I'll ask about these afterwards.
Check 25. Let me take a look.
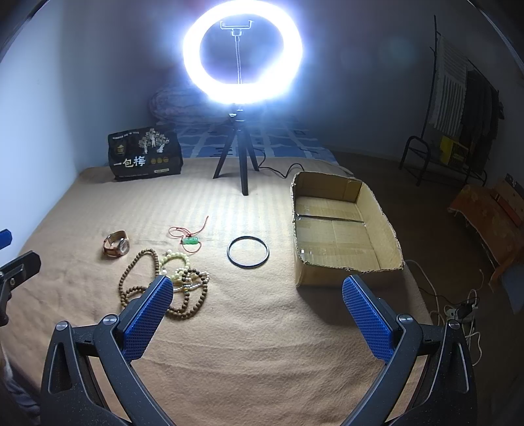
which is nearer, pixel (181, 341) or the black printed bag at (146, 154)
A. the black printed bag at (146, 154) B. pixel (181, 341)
B

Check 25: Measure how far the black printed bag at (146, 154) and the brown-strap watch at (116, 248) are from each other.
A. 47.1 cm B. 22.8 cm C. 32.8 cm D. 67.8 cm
C

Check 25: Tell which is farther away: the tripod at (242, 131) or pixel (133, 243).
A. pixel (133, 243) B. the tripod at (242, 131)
B

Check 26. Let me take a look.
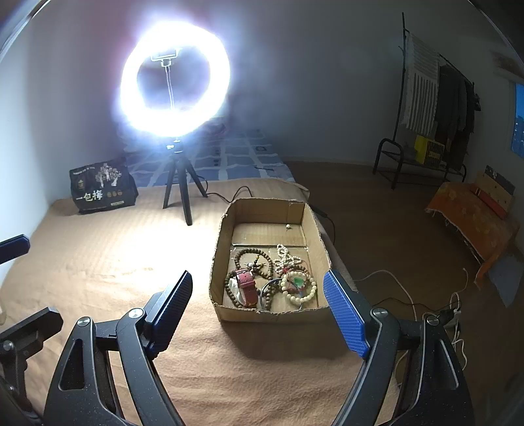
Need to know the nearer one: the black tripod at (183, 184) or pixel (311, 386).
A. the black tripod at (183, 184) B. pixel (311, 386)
B

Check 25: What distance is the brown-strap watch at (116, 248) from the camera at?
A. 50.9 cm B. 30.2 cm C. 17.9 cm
B

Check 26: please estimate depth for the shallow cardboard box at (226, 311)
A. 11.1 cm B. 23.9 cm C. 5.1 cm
B

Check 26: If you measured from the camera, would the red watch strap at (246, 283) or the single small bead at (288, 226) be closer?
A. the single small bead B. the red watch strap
B

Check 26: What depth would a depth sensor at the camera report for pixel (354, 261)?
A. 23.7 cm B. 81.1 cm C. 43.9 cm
B

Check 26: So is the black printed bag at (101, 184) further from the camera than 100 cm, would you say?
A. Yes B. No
B

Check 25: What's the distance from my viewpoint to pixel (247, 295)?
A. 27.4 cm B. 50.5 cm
A

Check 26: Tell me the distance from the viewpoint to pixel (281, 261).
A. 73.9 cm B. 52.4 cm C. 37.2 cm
C

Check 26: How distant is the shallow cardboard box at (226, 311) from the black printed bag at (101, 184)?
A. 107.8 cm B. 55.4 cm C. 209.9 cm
B

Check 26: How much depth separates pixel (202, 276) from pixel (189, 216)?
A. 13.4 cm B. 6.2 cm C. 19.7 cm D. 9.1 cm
A

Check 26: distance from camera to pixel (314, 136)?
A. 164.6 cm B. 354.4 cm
A

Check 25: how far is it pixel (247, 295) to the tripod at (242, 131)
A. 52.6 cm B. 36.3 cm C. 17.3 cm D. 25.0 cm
B

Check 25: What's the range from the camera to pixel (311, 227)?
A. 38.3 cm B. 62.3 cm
A

